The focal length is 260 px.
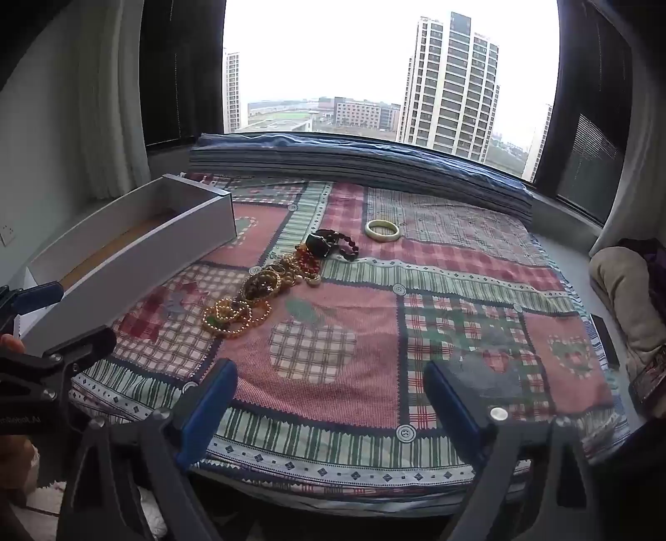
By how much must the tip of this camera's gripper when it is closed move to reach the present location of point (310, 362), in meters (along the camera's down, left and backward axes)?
(0.057, 0.024, -0.182)

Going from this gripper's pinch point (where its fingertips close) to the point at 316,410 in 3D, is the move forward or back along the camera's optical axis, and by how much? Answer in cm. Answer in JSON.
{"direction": "forward", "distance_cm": 13.5}

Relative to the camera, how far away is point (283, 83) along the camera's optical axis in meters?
0.689

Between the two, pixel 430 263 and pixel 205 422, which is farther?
pixel 430 263

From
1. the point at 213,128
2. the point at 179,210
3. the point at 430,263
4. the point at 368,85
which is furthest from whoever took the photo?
the point at 213,128

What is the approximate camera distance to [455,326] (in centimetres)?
36.4

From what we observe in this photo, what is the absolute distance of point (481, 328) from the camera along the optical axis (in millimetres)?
360

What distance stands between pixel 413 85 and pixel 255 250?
76.8 centimetres

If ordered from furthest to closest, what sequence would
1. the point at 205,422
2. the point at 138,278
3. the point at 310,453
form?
the point at 138,278 > the point at 310,453 > the point at 205,422

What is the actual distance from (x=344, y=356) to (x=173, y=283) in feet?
1.041

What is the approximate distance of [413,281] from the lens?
0.431m

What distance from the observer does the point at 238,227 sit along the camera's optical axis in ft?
1.754

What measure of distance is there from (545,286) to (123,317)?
0.857 metres

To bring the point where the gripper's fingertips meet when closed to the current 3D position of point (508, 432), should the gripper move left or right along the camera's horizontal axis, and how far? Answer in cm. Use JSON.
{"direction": "right", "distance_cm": 5.5}

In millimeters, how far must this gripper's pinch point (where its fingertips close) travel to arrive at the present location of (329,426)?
164

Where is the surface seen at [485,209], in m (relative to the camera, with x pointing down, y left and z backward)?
(-0.253, -0.506, -0.684)

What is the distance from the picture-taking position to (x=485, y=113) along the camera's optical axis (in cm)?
62.4

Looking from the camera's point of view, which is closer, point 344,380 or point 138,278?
point 344,380

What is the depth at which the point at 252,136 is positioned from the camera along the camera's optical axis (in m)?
0.744

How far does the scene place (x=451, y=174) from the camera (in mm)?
663

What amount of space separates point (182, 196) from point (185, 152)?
0.390 meters

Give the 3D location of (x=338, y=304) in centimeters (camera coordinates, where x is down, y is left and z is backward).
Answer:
(2.5, -1.4, -38.7)

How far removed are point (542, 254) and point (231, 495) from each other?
877 mm

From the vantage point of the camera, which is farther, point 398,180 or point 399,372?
point 398,180

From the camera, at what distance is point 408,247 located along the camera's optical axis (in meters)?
0.508

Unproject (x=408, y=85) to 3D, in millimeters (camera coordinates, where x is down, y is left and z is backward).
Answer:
(-689, -272, -634)

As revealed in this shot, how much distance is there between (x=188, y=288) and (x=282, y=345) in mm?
202
